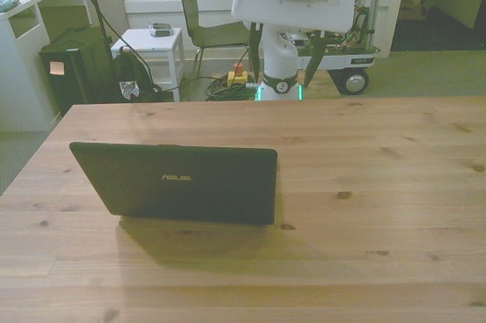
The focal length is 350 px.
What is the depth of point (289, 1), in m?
0.57
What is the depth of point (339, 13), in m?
0.57
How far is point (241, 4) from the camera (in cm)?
57.1
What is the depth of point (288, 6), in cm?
57.2
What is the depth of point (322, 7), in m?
0.57
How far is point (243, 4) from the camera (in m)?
0.57
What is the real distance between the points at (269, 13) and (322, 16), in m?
0.09
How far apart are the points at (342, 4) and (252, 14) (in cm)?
14.6
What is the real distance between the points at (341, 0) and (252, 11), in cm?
14.4
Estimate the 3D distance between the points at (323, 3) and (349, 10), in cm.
4.4
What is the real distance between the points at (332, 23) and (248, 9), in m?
0.14
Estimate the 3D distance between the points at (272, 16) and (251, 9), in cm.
3.7
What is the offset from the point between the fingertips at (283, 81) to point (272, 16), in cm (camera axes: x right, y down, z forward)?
-2.5, -9.9, -4.9
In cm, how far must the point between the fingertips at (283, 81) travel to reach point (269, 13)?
11.9
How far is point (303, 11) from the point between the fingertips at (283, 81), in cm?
12.2
